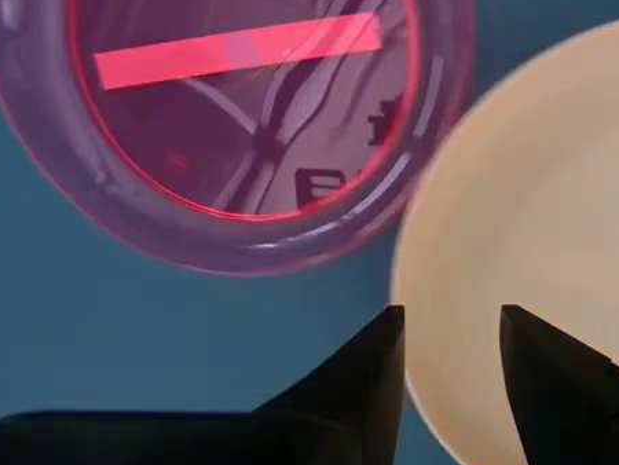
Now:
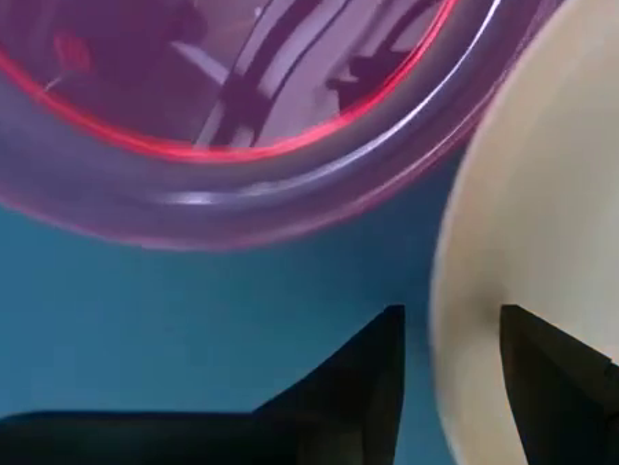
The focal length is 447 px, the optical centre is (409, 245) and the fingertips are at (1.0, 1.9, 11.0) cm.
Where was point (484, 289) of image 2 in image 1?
[426, 296]
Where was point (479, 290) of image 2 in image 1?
[423, 297]
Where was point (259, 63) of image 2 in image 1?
[275, 117]
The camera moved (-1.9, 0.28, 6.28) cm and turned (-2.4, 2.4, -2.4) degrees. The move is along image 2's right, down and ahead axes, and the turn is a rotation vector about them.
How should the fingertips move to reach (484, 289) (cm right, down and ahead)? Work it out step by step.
Match in image 1: (426, 296)
Lens distortion: small
With the camera's turn undone = (426, 296) rotated by (2.4, -2.4, 2.4) degrees = (405, 277)
Disparity in x = 405 − 484 = -79 px
Pixels from centre = 405 − 409 = -4 px
Depth = (focal length × move right − pixels from centre × move ahead) ÷ disparity = (447 × (-1.9) − (-4) × 6.28) ÷ (-79) = (-849.3 − (-25.12)) ÷ (-79) = -824.18 ÷ (-79) = 10.4 cm
Right of the camera = (x − centre x) × depth ÷ focal length = (484 − 409) × 10.4 ÷ 447 = 1.7 cm
Down from the camera = (y − centre y) × depth ÷ focal length = (289 − 245) × 10.4 ÷ 447 = 1.0 cm
From the fingertips = (right, down, depth) − fingertips = (1.7, 1.0, 10.4) − (1.0, 1.9, 11.0) = (0.7, -0.9, -0.6) cm
Between the fingers? maybe
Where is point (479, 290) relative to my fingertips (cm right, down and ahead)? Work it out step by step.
Match in image 1: (423, 297)
Lens distortion: small
With the camera's turn undone = (423, 297) rotated by (2.4, -2.4, 2.4) degrees = (402, 278)
Disparity in x = 402 − 479 = -77 px
Pixels from centre = 402 − 409 = -7 px
Depth = (focal length × move right − pixels from centre × move ahead) ÷ disparity = (447 × (-1.9) − (-7) × 6.28) ÷ (-77) = (-849.3 − (-43.96)) ÷ (-77) = -805.34 ÷ (-77) = 10.5 cm
Right of the camera = (x − centre x) × depth ÷ focal length = (479 − 409) × 10.5 ÷ 447 = 1.6 cm
Down from the camera = (y − centre y) × depth ÷ focal length = (290 − 245) × 10.5 ÷ 447 = 1.1 cm
From the fingertips = (right, down, depth) − fingertips = (1.6, 1.1, 10.5) − (1.0, 1.9, 11.0) = (0.6, -0.8, -0.5) cm
Between the fingers? yes
